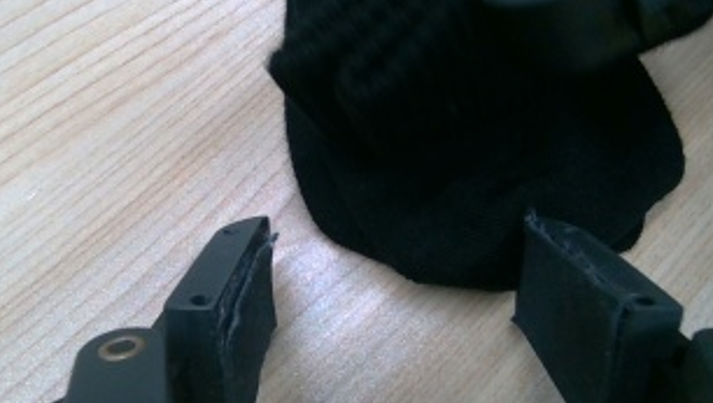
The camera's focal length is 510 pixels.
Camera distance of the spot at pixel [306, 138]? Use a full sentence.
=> From the lens, the spot at pixel [306, 138] is about 12.5 cm away.
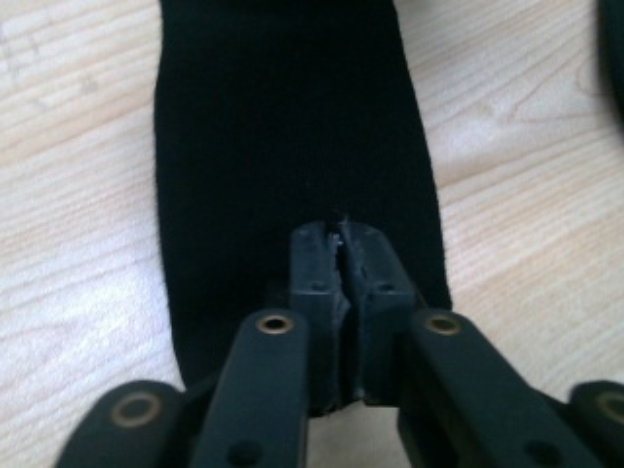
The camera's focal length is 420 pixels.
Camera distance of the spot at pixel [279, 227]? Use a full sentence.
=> From the lens, the spot at pixel [279, 227] is about 10.0 cm away.
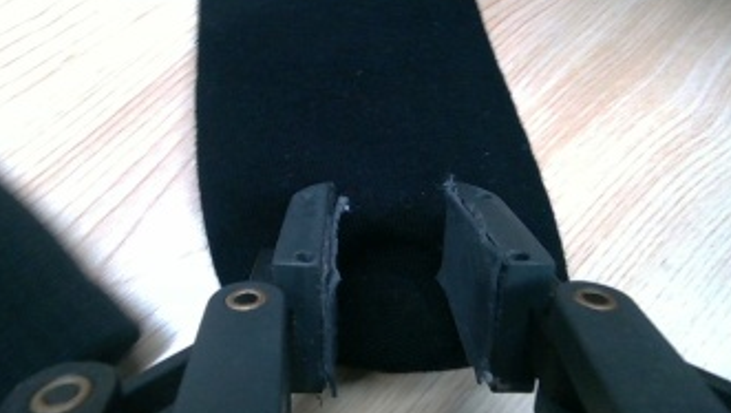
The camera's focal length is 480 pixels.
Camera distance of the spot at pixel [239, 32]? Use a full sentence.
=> From the lens, the spot at pixel [239, 32] is about 12.1 cm away.
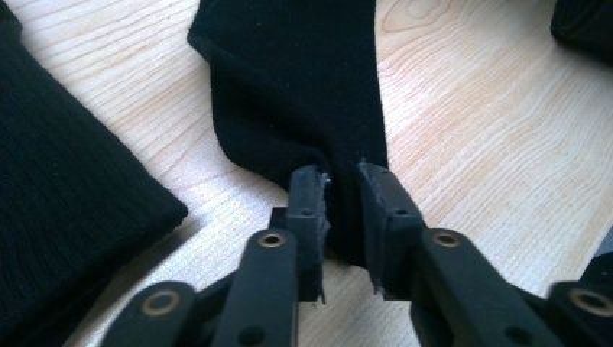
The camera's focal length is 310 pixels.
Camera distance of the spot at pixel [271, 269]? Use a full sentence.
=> From the lens, the spot at pixel [271, 269] is about 6.0 cm away.
